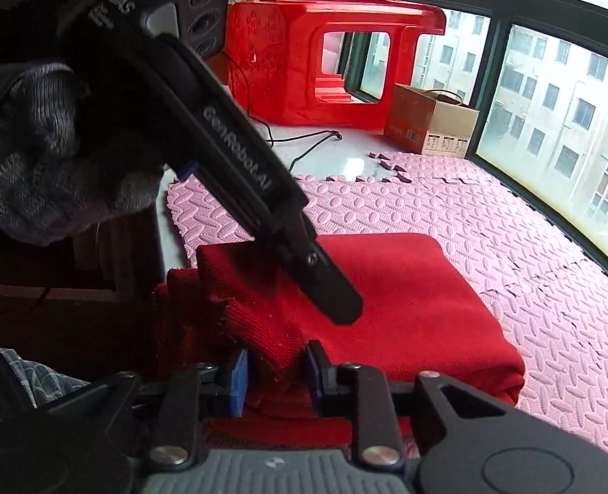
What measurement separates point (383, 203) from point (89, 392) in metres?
0.485

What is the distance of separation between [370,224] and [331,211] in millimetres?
52

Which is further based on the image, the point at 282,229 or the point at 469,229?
the point at 469,229

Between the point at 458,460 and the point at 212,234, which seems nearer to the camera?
the point at 458,460

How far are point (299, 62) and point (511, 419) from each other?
2.451ft

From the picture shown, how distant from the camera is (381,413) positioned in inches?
2.77

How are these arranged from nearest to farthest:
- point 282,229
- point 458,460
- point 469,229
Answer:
point 458,460, point 282,229, point 469,229

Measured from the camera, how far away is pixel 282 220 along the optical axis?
126 mm

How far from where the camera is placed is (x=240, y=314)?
0.130 metres

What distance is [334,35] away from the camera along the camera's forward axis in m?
1.176

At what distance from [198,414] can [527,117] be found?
915mm

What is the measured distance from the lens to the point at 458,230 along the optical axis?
49.8cm

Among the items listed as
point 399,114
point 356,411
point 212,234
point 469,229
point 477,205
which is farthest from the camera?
point 399,114

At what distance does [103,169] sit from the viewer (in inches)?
5.33

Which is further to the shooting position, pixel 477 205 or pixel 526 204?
pixel 526 204

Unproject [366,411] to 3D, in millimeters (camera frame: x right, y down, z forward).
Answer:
(14, 35, 71)

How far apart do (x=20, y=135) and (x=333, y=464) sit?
167 mm

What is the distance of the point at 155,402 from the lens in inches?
3.08

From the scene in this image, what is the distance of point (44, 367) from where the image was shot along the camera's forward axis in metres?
0.230

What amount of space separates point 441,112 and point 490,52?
9.48 inches

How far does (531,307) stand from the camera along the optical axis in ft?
1.235

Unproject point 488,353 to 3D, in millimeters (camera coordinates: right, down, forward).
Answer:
(118, 65, 200)

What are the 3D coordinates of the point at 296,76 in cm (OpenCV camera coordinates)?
(-1.1, -35.7, 69.7)
